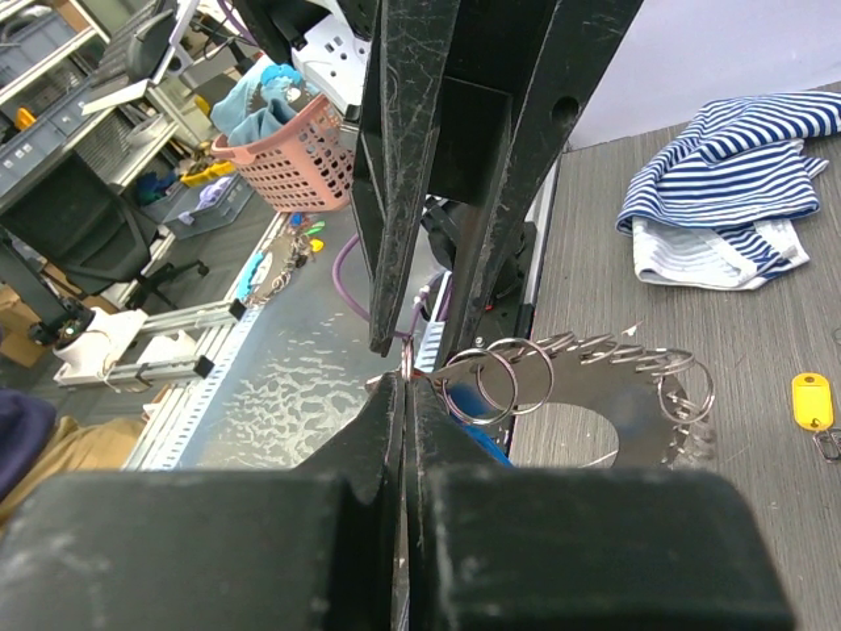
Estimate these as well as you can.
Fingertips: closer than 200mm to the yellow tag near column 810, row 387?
No
